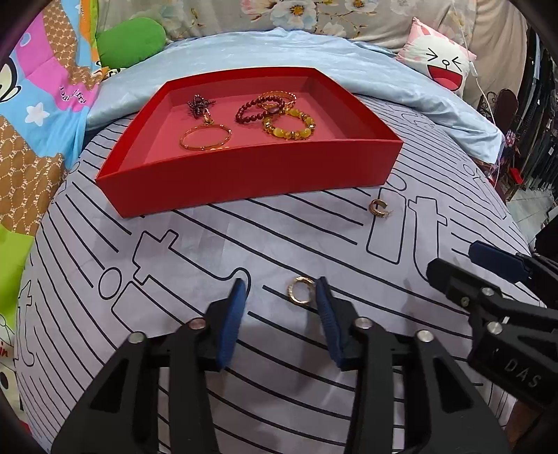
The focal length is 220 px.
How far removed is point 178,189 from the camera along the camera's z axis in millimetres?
140

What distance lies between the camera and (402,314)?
0.117 m

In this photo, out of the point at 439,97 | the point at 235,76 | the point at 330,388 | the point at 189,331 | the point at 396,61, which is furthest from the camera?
the point at 396,61

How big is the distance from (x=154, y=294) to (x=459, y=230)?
26.4 centimetres

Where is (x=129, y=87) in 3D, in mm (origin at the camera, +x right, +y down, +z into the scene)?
(-298, -279, 280)

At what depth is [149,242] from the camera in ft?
0.461

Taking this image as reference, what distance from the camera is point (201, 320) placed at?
0.255ft

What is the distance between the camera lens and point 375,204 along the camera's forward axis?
0.553 feet

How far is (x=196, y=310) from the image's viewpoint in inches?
4.58

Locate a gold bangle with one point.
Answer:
(206,138)

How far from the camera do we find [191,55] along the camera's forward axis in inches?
16.68

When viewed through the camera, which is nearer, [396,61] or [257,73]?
[257,73]

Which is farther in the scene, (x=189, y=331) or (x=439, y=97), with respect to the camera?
(x=439, y=97)

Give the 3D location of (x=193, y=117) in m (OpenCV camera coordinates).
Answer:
(-0.118, -0.151, 0.251)

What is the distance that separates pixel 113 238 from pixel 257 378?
0.502 feet

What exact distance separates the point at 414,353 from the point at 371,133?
186 millimetres

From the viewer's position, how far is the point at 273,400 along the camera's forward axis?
0.089 meters

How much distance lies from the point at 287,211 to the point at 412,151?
0.637 ft
